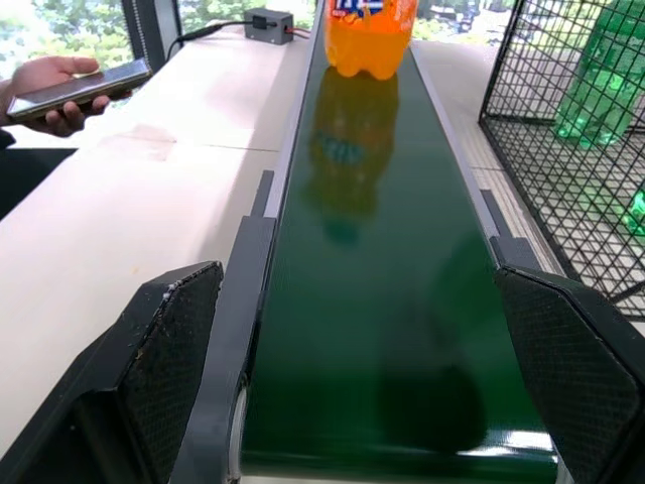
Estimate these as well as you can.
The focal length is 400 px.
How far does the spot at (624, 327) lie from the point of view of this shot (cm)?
About 6.4 cm
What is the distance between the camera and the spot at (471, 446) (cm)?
About 9.6 cm
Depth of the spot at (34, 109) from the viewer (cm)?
About 43.8 cm
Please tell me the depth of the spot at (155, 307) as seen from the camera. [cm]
About 7.0 cm
